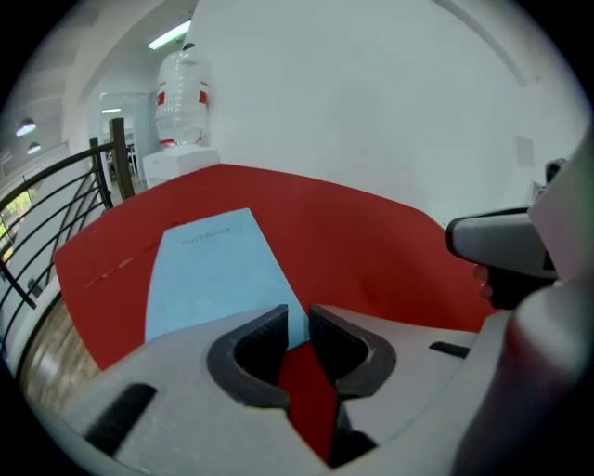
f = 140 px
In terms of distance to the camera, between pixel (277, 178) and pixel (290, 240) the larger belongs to pixel (277, 178).
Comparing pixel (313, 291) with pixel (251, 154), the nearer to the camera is pixel (313, 291).
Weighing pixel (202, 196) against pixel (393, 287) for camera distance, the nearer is pixel (393, 287).
